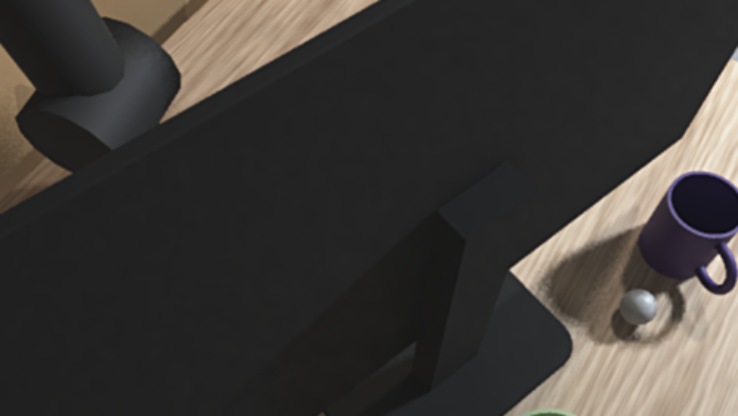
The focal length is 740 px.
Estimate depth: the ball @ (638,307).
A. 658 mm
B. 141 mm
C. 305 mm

A. 658 mm

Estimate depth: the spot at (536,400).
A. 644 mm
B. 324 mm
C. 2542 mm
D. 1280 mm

A. 644 mm

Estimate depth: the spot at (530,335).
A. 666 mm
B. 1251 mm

A. 666 mm

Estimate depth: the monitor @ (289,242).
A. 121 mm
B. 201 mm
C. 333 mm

C. 333 mm

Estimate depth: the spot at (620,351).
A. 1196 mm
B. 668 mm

B. 668 mm

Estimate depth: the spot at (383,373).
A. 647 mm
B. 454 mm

A. 647 mm

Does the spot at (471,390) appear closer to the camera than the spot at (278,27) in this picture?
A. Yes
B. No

A. Yes

